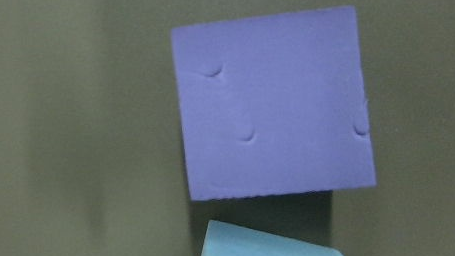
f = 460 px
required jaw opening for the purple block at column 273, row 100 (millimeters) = 69
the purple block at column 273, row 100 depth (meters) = 0.175
